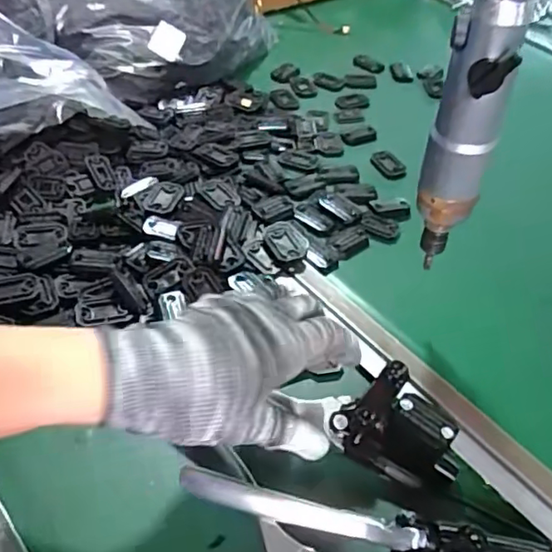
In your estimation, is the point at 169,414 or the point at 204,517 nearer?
the point at 169,414

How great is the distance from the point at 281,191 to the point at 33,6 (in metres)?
0.313

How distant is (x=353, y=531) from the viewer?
0.326m

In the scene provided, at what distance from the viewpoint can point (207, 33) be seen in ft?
2.274

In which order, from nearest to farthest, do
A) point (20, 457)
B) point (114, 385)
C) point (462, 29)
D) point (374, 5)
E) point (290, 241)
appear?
point (114, 385)
point (462, 29)
point (20, 457)
point (290, 241)
point (374, 5)

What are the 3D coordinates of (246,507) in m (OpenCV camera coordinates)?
(-0.017, 0.135, 0.335)

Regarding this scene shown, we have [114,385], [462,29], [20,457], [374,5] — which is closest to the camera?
[114,385]

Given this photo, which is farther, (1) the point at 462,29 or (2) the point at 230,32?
(2) the point at 230,32

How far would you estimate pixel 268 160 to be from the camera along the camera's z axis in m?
0.621

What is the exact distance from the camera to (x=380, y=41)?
2.995 feet

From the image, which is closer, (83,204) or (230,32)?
(83,204)

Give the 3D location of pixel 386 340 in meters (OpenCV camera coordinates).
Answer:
(0.087, 0.051, 0.455)

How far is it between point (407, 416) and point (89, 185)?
1.200 feet

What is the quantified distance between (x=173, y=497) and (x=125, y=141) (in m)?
0.364

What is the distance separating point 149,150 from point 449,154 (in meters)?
0.333

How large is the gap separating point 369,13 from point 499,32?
2.249ft

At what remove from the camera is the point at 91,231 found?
51.2 cm

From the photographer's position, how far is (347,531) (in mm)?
326

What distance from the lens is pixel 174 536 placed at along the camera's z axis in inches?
13.47

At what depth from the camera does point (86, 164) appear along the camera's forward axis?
0.564m

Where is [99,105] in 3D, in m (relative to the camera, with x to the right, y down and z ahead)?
(-0.165, -0.159, 0.565)

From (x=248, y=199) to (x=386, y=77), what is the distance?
0.333 meters

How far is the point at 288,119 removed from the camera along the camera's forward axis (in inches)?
26.60
